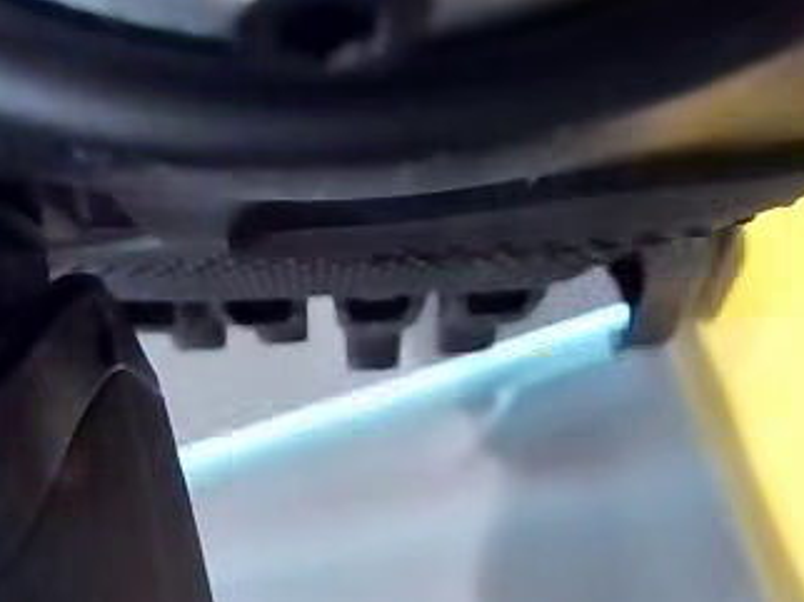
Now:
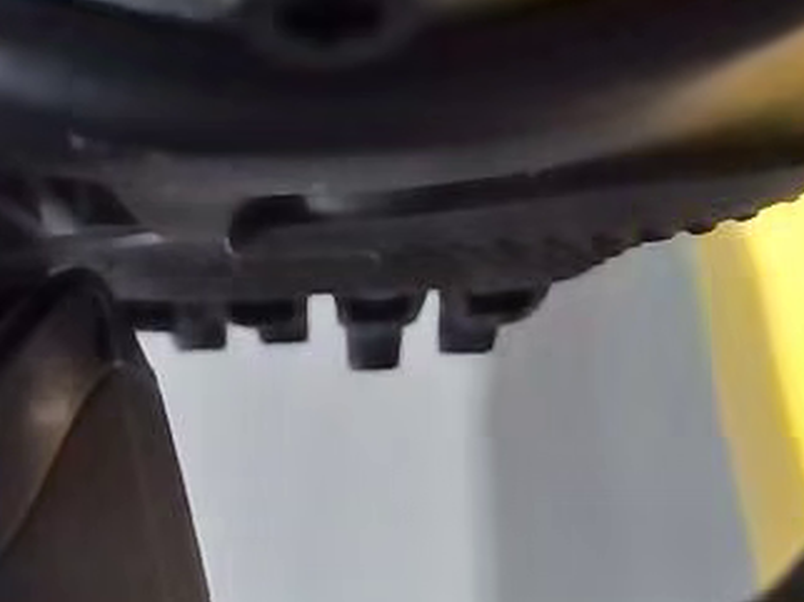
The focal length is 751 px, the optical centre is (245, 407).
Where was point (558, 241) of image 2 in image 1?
on the gripper
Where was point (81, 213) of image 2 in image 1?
on the gripper
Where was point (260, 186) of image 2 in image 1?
on the gripper
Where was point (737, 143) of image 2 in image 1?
on the gripper
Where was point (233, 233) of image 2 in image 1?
on the gripper
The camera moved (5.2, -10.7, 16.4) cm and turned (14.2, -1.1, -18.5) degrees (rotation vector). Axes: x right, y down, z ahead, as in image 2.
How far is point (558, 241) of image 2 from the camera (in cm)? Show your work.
Same point in image 1: it moves with the camera, so can't triangulate
Estimated depth ≈ 7.4 cm
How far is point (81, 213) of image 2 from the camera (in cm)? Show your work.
Same point in image 1: it moves with the camera, so can't triangulate
Estimated depth ≈ 7.0 cm
